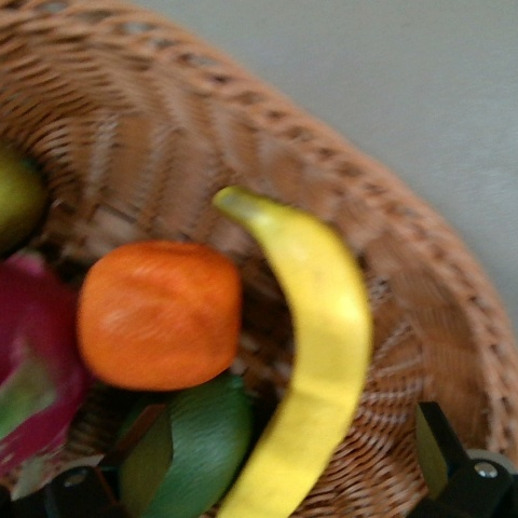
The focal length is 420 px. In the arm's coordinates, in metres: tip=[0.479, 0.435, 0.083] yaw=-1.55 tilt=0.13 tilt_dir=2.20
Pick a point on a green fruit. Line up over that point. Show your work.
Green fruit: pixel (191, 451)
Spot straight below the gripper: (306, 374)
Gap right in the image ≈ -0.053 m
Gap up in the image ≈ -0.034 m
Image right, in the arm's axes = (cos(yaw), sin(yaw)) = (cos(-1.55), sin(-1.55)) = (0.021, -1.000)
Image up, in the arm's axes = (-sin(yaw), cos(yaw)) = (1.000, 0.021)
Move = gap right × image right + gap up × image up = -0.053 × (0.021, -1.000) + (-0.034) × (1.000, 0.021) = (-0.035, 0.052) m
Target = tip + move = (0.479, 0.435) + (-0.035, 0.052) = (0.444, 0.487) m
Length of the move = √((-0.035)² + 0.052²) = 0.063 m
Lined up before moving (within 0.02 m)? 0.063 ≥ 0.02, so no
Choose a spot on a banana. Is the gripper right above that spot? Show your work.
Banana: pixel (311, 357)
Spot straight below the gripper: (306, 374)
Gap right in the image ≈ 0.002 m
Gap up in the image ≈ 0.009 m
Image right, in the arm's axes = (cos(yaw), sin(yaw)) = (cos(-1.55), sin(-1.55)) = (0.021, -1.000)
Image up, in the arm's axes = (-sin(yaw), cos(yaw)) = (1.000, 0.021)
Move = gap right × image right + gap up × image up = 0.002 × (0.021, -1.000) + 0.009 × (1.000, 0.021) = (0.009, -0.002) m
Target = tip + move = (0.479, 0.435) + (0.009, -0.002) = (0.488, 0.433) m
Length of the move = √(0.009² + (-0.002)²) = 0.009 m
Lined up (within 0.02 m)? 0.009 < 0.02, so yes
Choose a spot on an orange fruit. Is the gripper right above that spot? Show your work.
Orange fruit: pixel (160, 313)
Spot straight below the gripper: (306, 374)
Gap right in the image ≈ -0.057 m
Gap up in the image ≈ 0.037 m
Image right, in the arm's axes = (cos(yaw), sin(yaw)) = (cos(-1.55), sin(-1.55)) = (0.021, -1.000)
Image up, in the arm's axes = (-sin(yaw), cos(yaw)) = (1.000, 0.021)
Move = gap right × image right + gap up × image up = -0.057 × (0.021, -1.000) + 0.037 × (1.000, 0.021) = (0.036, 0.058) m
Target = tip + move = (0.479, 0.435) + (0.036, 0.058) = (0.515, 0.493) m
Length of the move = √(0.036² + 0.058²) = 0.068 m
Lined up (within 0.02 m)? 0.068 ≥ 0.02, so no
